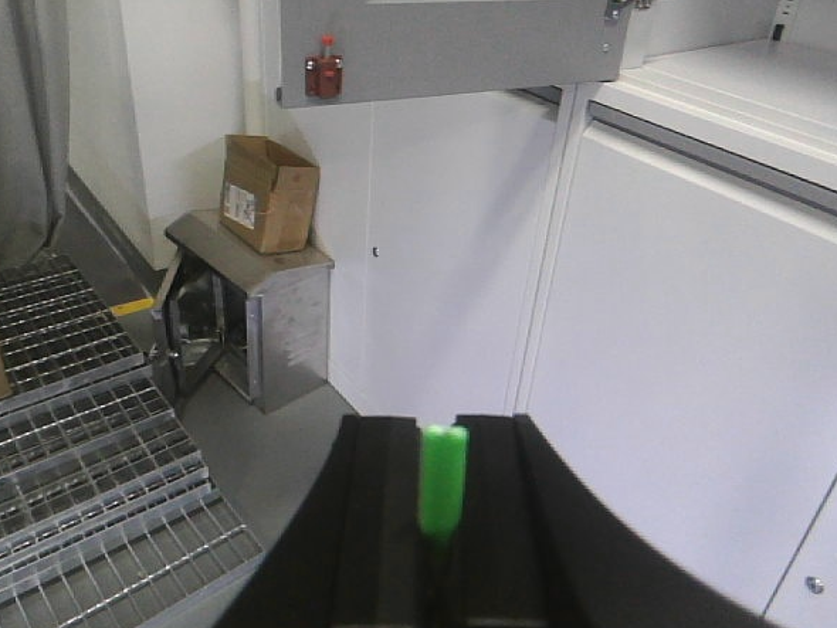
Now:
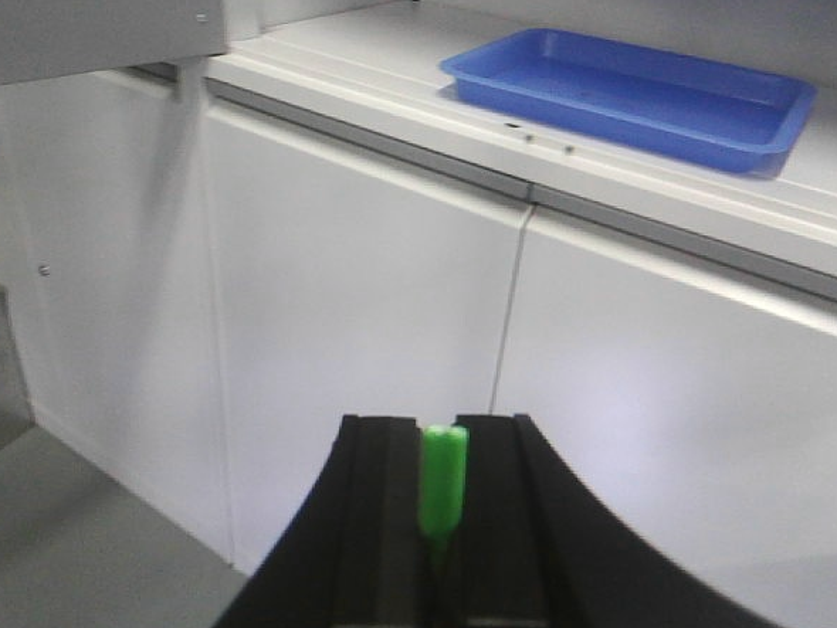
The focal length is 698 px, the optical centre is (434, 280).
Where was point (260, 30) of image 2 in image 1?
[643, 60]
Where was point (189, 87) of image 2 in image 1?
[569, 108]
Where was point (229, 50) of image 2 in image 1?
[618, 77]
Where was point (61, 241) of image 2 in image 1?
[400, 229]
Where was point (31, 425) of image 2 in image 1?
[325, 382]
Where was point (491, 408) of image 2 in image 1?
out of view
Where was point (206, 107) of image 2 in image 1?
[582, 127]
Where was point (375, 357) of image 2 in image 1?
[707, 384]
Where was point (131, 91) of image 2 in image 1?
[508, 107]
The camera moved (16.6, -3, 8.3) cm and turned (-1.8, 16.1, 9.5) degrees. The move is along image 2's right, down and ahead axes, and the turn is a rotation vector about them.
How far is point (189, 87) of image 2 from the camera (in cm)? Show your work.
Same point in image 1: (569, 108)
Lens distortion: small
With the camera's turn undone = (569, 108) rotated by (1.8, -16.1, -9.5) degrees = (340, 82)
Parallax in x = 340 - 189 = 151 px
Pixels from centre = 340 - 434 = -94 px
Depth = (focal length * move right - pixels from centre * move ahead) / parallax = (698 * 16.6 - (-94) * 8.3) / 151 = (11586.8 - (-780.2)) / 151 = 12367 / 151 = 81.9 cm
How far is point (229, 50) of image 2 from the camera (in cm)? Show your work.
Same point in image 1: (618, 77)
Lens distortion: small
With the camera's turn undone = (618, 77) rotated by (1.8, -16.1, -9.5) degrees = (383, 48)
Parallax in x = 383 - 229 = 154 px
Pixels from centre = 383 - 434 = -51 px
Depth = (focal length * move right - pixels from centre * move ahead) / parallax = (698 * 16.6 - (-51) * 8.3) / 154 = (11586.8 - (-423.3)) / 154 = 12010.1 / 154 = 78.0 cm
